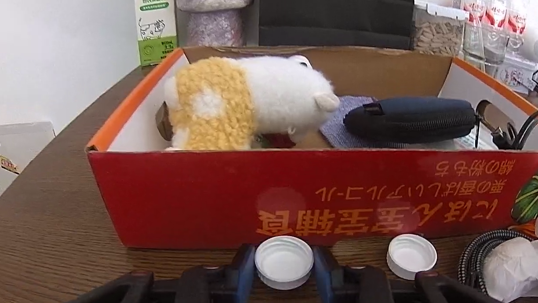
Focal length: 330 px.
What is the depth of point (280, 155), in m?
0.15
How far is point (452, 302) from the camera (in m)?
0.08
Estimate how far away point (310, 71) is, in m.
0.23
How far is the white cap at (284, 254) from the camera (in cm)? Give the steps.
Physical size ≈ 2.6 cm
Edge pixels: (284, 235), (284, 290)
Size in pixels = 290 - 235 = 55 px
Depth = focal length · physical size / size in pixels = 330 · 2.6 / 55 = 15.6 cm
